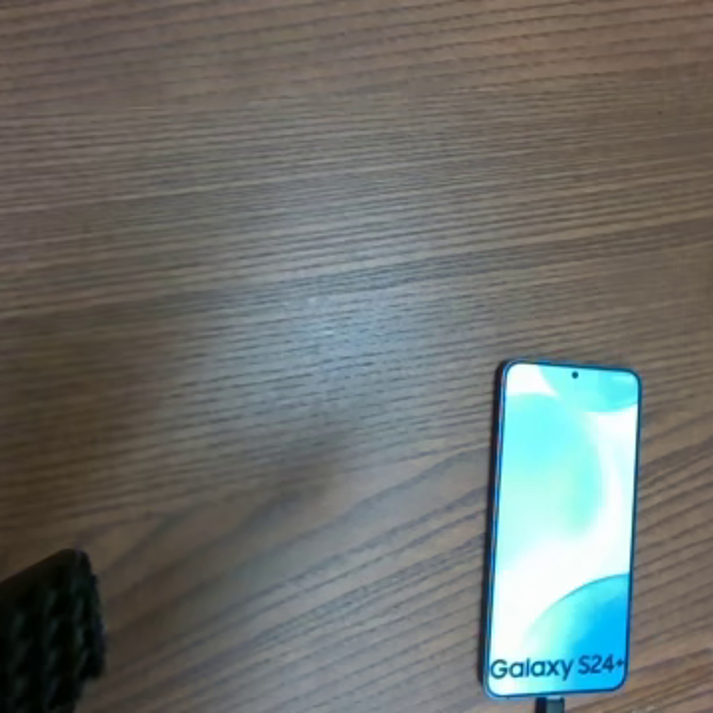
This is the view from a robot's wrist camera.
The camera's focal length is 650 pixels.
(1) Is the phone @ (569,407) still farther away than 50 centimetres along the line the tool tip is pointing?
Solution: No.
(2) Looking at the gripper, is the phone off to its left or its right?
Solution: Right.
